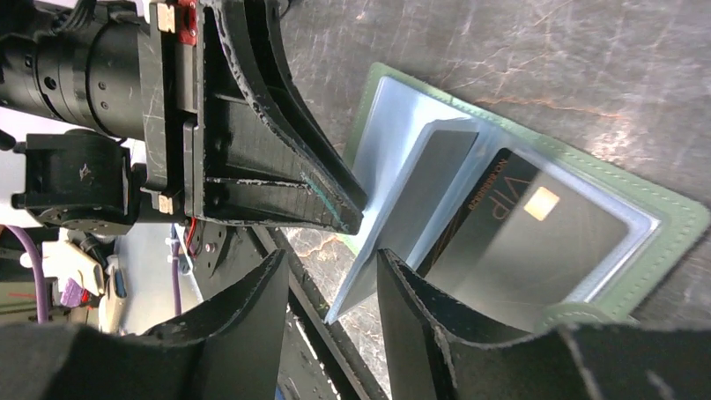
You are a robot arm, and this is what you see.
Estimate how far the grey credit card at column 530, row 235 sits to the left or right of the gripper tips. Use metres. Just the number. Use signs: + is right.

0.075

